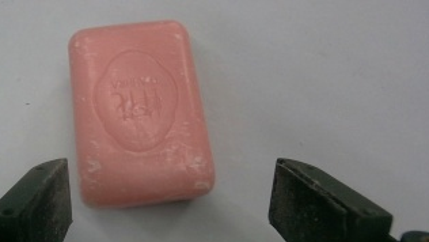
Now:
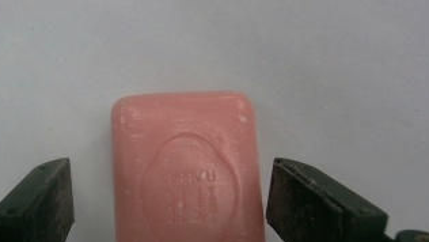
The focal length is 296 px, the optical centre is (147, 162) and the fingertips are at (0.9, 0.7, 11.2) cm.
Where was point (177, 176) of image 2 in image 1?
[125, 82]
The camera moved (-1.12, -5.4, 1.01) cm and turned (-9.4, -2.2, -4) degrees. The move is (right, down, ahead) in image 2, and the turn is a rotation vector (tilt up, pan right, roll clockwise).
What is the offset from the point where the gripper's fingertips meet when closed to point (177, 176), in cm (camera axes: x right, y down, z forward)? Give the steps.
Match in image 1: (125, 82)
Lens distortion: small
With the camera's turn undone = (125, 82) rotated by (9.4, 2.2, 4) degrees = (143, 26)
Disparity in y = 26 - 176 = -150 px
Pixels from centre = 26 - 162 = -136 px
Depth = (focal length × move down - pixels from centre × move ahead) / disparity = (296 × (-5.4) - (-136) × 1.01) / (-150) = (-1598.4 - (-137.36)) / (-150) = -1461.04 / (-150) = 9.7 cm
Right of the camera = (x - centre x) × depth / focal length = (177 - 147) × 9.7 / 296 = 1.0 cm
Down from the camera = (y - centre y) × depth / focal length = (176 - 162) × 9.7 / 296 = 0.5 cm
From the fingertips = (right, down, depth) - fingertips = (1.0, 0.5, 9.7) - (0.9, 0.7, 11.2) = (0.1, -0.2, -1.5) cm
Would the fingertips close on that exact spot? yes
